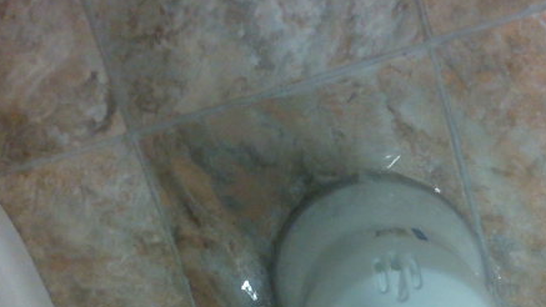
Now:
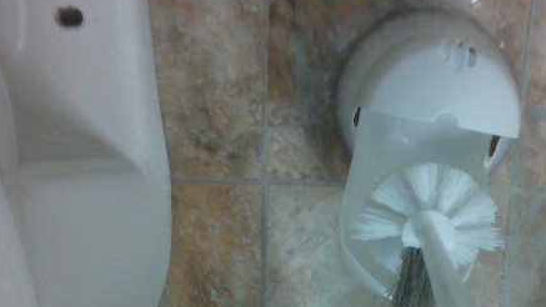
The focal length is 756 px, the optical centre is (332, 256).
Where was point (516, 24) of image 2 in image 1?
[446, 163]
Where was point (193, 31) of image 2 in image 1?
[97, 284]
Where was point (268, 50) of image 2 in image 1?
[186, 276]
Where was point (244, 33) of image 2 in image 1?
[153, 267]
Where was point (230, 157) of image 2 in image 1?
out of view
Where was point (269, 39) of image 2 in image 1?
[183, 265]
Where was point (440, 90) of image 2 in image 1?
out of view
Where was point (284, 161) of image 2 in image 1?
out of view
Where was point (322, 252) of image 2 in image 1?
out of view
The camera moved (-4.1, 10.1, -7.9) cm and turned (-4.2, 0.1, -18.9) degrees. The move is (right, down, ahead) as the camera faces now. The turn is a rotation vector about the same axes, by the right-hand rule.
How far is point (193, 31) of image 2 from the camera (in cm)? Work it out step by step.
Same point in image 1: (97, 284)
Lens distortion: small
Without the rotation = (97, 284) rotated by (4.2, -0.1, 18.9) degrees = (107, 151)
Shift in y = 151 - 31 = 120 px
Pixels from centre = 151 - 256 = -105 px
Depth = (focal length · move down - pixels from centre · move ahead) / shift = (756 · 10.1 - (-105) · (-7.9)) / 120 = (7635.6 - 829.5) / 120 = 6806.1 / 120 = 56.7 cm
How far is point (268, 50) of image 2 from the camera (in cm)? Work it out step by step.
Same point in image 1: (186, 276)
Lens distortion: small
Without the rotation = (186, 276) rotated by (4.2, -0.1, 18.9) degrees = (195, 173)
Shift in y = 173 - 50 = 123 px
Pixels from centre = 173 - 256 = -83 px
Depth = (focal length · move down - pixels from centre · move ahead) / shift = (756 · 10.1 - (-83) · (-7.9)) / 123 = (7635.6 - 655.7) / 123 = 6979.9 / 123 = 56.7 cm
